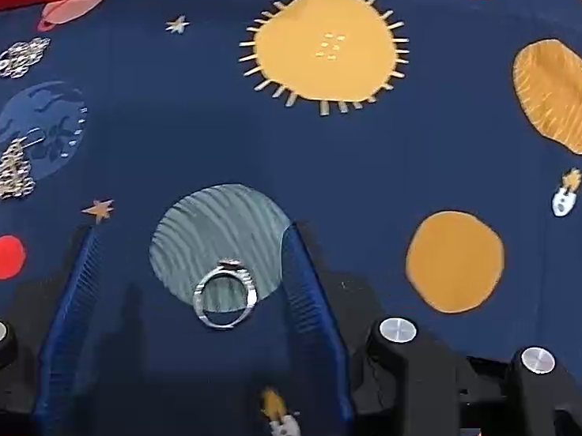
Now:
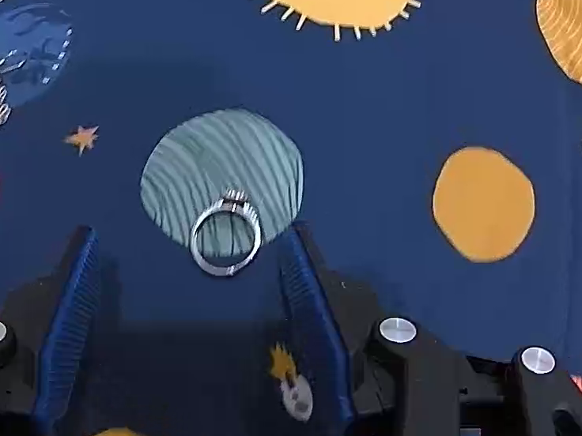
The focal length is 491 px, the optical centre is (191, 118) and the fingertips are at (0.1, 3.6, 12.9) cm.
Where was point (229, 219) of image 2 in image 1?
[228, 281]
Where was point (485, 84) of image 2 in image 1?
[460, 149]
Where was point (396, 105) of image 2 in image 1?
[376, 174]
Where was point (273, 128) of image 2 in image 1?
[266, 200]
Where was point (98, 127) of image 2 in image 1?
[113, 200]
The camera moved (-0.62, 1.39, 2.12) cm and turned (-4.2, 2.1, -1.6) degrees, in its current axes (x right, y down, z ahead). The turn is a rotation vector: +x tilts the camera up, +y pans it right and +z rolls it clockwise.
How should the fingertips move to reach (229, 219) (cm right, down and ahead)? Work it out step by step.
Match in image 1: (228, 281)
Lens distortion: small
With the camera's turn undone = (228, 281) rotated by (4.2, -2.1, 1.6) degrees = (205, 242)
Disparity in x = 205 - 229 = -24 px
Pixels from centre = 205 - 191 = 14 px
Depth = (focal length · move right - pixels from centre · move ahead) / disparity = (491 · (-0.62) - 14 · 2.12) / (-24) = (-304.42 - 29.68) / (-24) = -334.1 / (-24) = 13.9 cm
Right of the camera = (x - centre x) · depth / focal length = (229 - 191) · 13.9 / 491 = 1.1 cm
Down from the camera = (y - centre y) · depth / focal length = (219 - 118) · 13.9 / 491 = 2.9 cm
From the fingertips = (right, down, depth) - fingertips = (1.1, 2.9, 13.9) - (0.1, 3.6, 12.9) = (1.0, -0.7, 1.0) cm
Between the fingers? maybe
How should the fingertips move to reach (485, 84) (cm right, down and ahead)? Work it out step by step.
Match in image 1: (460, 149)
Lens distortion: too large to triangulate
Depth by eye ≈ 14.5 cm
Right of the camera ≈ 10.0 cm
Down from the camera ≈ -1.2 cm
From the fingertips = (right, down, depth) - fingertips = (10.0, -1.2, 14.5) - (0.1, 3.6, 12.9) = (9.9, -4.8, 1.6) cm
Between the fingers? no
